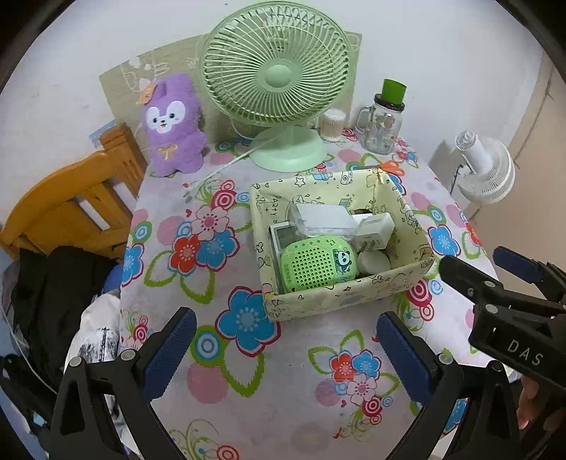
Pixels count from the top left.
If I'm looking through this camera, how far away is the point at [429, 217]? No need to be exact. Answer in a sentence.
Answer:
Seen from the camera, the point at [429, 217] lies at a depth of 0.36 meters.
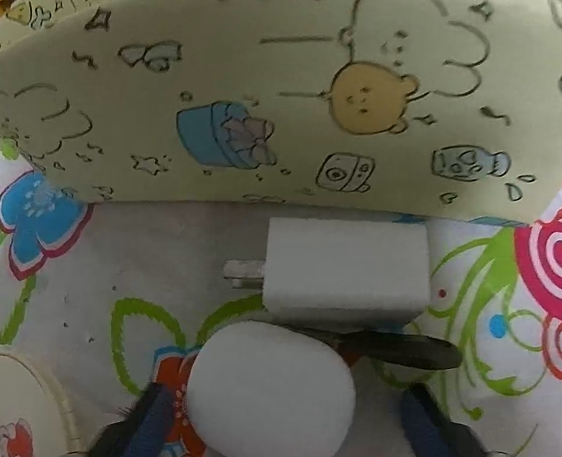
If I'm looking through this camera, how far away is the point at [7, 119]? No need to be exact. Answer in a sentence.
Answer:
Seen from the camera, the point at [7, 119] lies at a depth of 0.09 meters.
